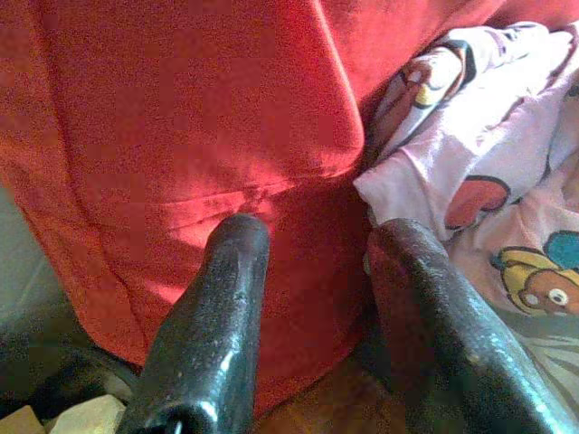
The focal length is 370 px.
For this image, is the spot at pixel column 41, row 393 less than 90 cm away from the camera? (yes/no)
Yes.
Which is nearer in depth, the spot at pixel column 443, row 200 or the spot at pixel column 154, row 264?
The spot at pixel column 154, row 264.
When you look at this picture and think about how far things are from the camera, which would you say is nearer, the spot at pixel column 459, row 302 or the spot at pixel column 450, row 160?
The spot at pixel column 459, row 302.
